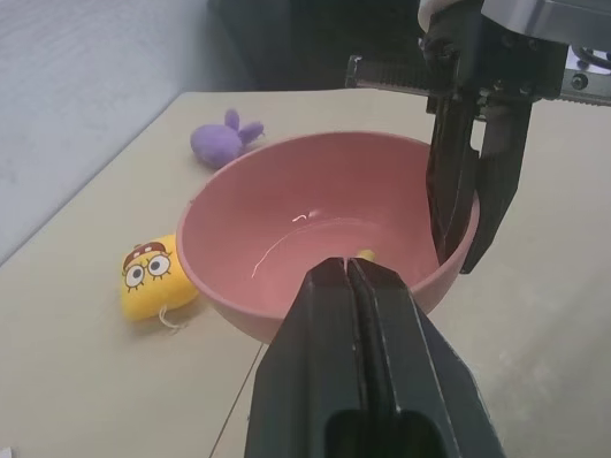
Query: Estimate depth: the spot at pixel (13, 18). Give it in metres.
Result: Approximately 0.549 metres
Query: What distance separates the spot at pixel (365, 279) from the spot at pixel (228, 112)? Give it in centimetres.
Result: Approximately 60.3 centimetres
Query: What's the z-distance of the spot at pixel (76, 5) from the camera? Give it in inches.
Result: Approximately 24.5 inches
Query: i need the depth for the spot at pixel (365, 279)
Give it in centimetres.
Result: Approximately 7.9 centimetres
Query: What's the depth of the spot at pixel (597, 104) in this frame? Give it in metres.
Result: Approximately 0.159 metres
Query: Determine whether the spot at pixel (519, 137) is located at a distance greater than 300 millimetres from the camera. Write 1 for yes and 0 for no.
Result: 0
